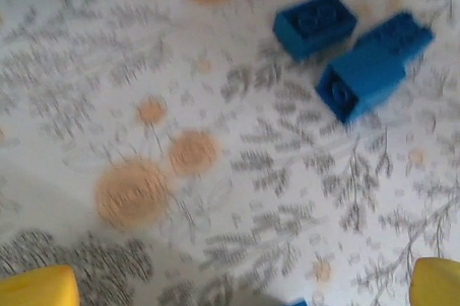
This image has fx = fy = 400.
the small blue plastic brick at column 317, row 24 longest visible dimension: 5.3 centimeters.
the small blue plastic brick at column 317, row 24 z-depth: 26.5 centimeters.
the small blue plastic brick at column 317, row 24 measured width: 3.5 centimeters.
